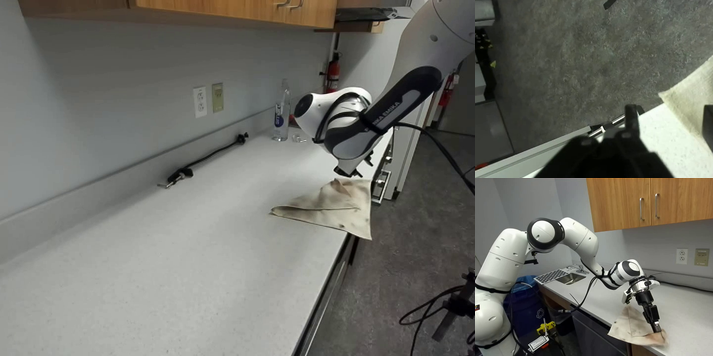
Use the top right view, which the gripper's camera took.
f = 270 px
what is distance of the floor near <567, 57> to the camera
a) 351 cm
b) 553 cm
c) 223 cm
d) 869 cm

c

does point <580, 29> sit closer to the lens than point <682, 16> does
a) Yes
b) No

b

Give me the range from the camera to point <548, 103>.
a) 419 cm
b) 279 cm
c) 629 cm
d) 945 cm

b

Does the camera see point <688, 28> at a greater distance than point <499, 15>?
a) Yes
b) No

b

Compute the depth of point <506, 96> in camera coordinates.
a) 1810 cm
b) 398 cm
c) 660 cm
d) 1093 cm

b

Can you tell how far point <553, 125> is from the camera?
a) 67 cm
b) 281 cm
c) 137 cm

b

Say how far point <682, 16> is from the floor near <567, 57>.
a) 33 cm
b) 117 cm
c) 77 cm
d) 50 cm

b

